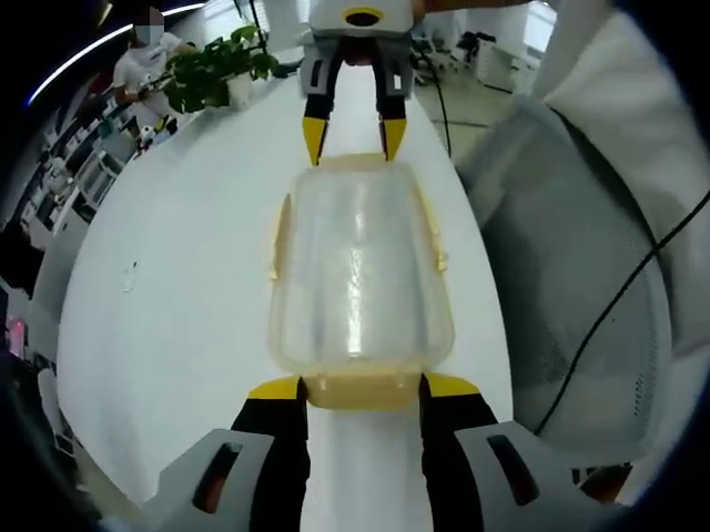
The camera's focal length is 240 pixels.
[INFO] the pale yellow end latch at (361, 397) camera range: 4 inches
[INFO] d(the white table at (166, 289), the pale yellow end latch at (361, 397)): 13 inches
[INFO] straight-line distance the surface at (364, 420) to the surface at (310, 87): 12 inches
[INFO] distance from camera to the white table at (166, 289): 10 inches
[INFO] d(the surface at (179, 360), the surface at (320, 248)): 9 inches
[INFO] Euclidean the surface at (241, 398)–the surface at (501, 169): 17 inches
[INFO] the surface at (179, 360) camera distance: 9 inches
